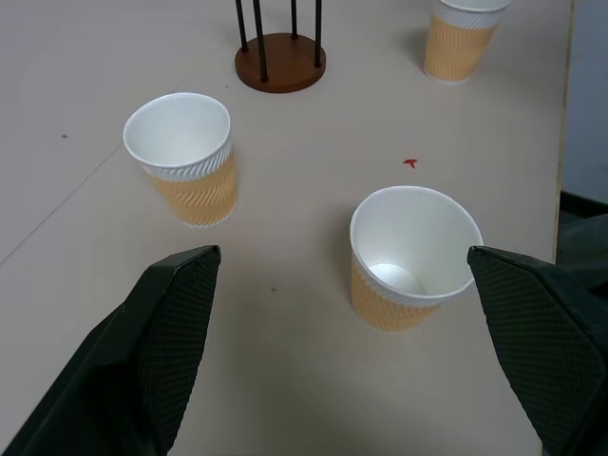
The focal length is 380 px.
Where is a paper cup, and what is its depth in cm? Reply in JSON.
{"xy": [178, 137], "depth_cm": 28.7}
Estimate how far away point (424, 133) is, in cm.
36.5
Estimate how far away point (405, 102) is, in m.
0.390
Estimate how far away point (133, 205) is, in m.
0.330
